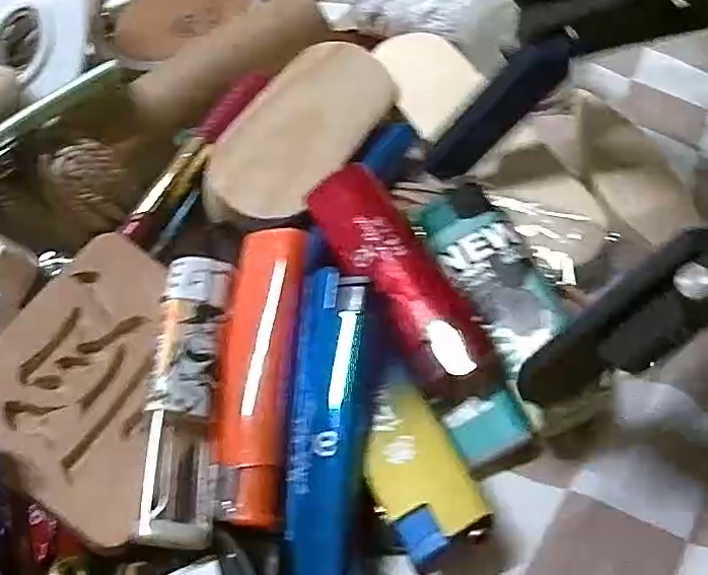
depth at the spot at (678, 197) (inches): 7.4
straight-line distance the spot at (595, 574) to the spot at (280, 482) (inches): 3.2
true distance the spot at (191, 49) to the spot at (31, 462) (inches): 6.7
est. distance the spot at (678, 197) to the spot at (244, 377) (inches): 5.9
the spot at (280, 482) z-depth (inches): 5.8
